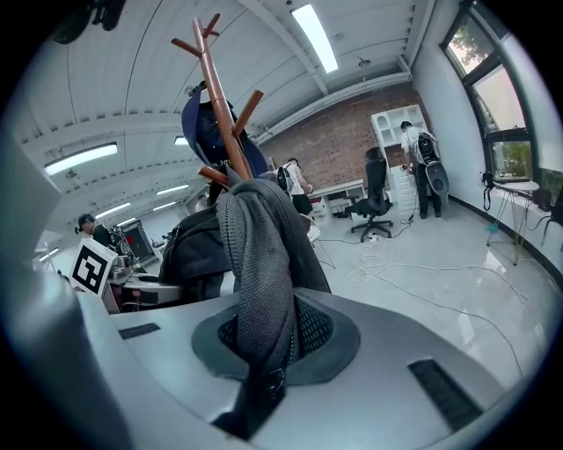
> How far into the scene is the surface at [343, 144], counting from the camera (m)? Roughly is fine.
2.5
> Which of the surface at [312, 234] and the surface at [285, 141] is at the front, depth-wise?
surface at [312, 234]
> How far does the camera sit from the surface at [197, 144] (m)? Roughly is fine.
0.2
> What's the depth to the surface at [180, 194] (m)? Roughly is fine.
5.0
